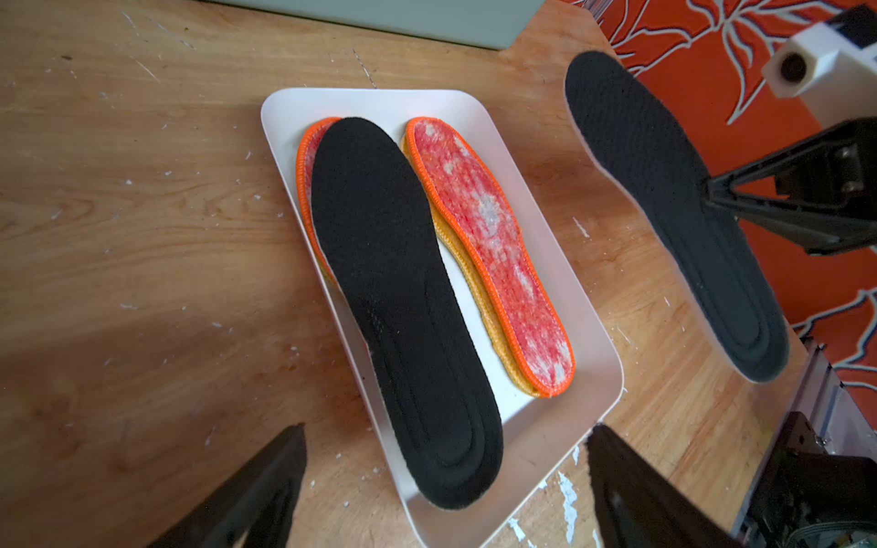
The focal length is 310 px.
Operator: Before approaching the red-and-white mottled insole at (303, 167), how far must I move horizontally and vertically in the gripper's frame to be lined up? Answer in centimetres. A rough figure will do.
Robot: left: 9 cm / up: 5 cm
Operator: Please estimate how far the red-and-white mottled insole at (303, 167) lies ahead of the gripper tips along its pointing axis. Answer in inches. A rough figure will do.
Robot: about 5 in
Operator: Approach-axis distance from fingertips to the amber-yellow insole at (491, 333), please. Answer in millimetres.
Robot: about 126 mm
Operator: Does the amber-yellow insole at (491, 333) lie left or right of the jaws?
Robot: right
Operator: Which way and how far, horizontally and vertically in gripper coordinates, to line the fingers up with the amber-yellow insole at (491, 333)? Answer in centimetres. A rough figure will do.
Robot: right: 4 cm / down: 6 cm
